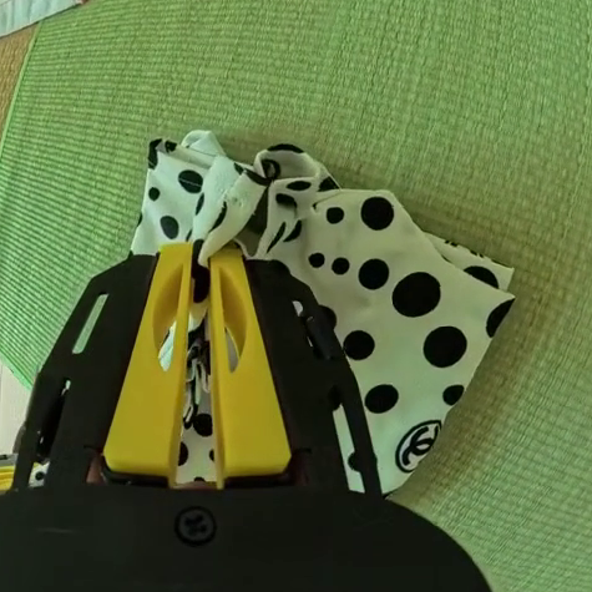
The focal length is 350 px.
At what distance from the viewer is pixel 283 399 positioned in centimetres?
7.6

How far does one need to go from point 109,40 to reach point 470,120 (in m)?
0.325

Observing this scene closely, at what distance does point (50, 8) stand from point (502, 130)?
480mm

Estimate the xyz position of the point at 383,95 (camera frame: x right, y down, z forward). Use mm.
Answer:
(63, -125, 204)

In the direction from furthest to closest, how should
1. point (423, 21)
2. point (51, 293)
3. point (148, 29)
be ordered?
point (51, 293)
point (148, 29)
point (423, 21)

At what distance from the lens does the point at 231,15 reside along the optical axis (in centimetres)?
21.8

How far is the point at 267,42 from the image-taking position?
0.216m

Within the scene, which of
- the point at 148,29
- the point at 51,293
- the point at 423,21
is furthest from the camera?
the point at 51,293

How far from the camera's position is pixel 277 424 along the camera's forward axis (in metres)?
0.071

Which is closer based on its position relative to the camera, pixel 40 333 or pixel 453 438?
pixel 453 438

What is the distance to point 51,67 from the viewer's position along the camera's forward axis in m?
0.269

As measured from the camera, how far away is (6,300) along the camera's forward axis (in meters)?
0.319

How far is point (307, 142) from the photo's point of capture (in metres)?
0.222

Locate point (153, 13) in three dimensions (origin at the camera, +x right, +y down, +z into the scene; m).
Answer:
(-0.114, -0.257, 0.233)

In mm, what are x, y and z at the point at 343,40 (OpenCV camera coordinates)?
(43, -171, 203)

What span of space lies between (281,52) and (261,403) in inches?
9.48

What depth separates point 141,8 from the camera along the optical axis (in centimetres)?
23.4

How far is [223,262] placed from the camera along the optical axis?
0.357 ft

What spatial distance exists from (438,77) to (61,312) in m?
0.377

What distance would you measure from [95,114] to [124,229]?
0.123 meters

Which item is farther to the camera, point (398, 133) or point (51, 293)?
point (51, 293)

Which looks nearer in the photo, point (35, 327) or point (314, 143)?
point (314, 143)
